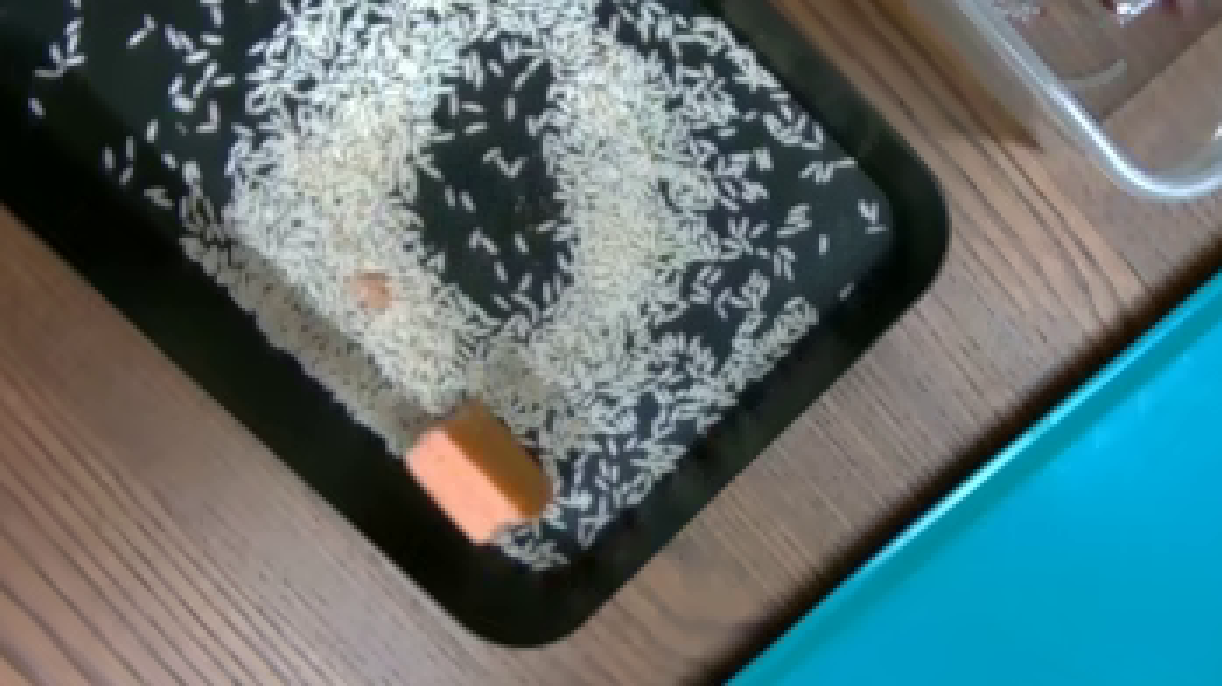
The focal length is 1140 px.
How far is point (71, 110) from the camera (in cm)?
34.0
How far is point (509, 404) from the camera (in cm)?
35.7
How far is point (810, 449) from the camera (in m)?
0.36
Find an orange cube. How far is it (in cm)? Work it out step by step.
Position in the image: (477, 477)
Edges: (436, 426), (520, 520)
Size in pixels = √((520 - 436)² + (520 - 426)²) = 126 px
True size ≈ 3.6 cm
Distance = focal length · true size / size in pixels = 1140 · 3.6 / 126 = 32.6 cm
